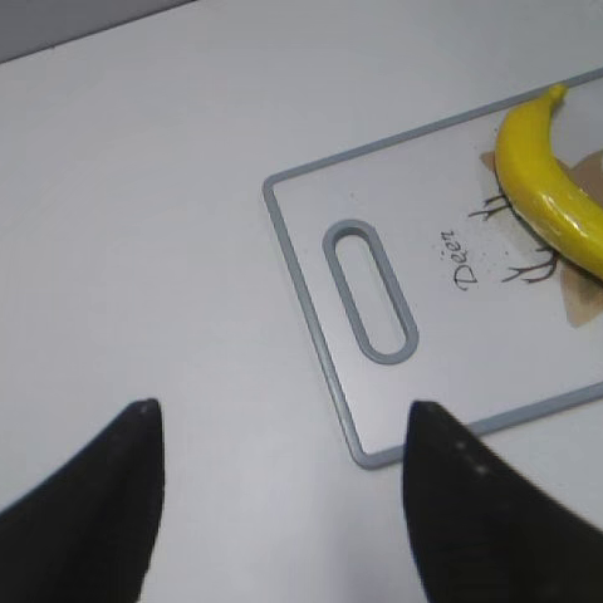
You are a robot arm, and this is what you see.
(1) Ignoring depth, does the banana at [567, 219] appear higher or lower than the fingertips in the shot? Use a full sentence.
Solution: In the shot, the banana at [567, 219] appears higher than the fingertips.
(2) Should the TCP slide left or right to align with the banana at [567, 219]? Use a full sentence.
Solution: Relative to my fingers, the banana at [567, 219] is on my right.
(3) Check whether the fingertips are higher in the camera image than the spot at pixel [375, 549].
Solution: Yes.
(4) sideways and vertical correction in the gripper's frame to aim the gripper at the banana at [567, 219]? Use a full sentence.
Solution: To center the banana at [567, 219] on the tool axis, the gripper moves 7.1 in right and 1.0 in down.
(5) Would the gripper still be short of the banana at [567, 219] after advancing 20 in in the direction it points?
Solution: No.
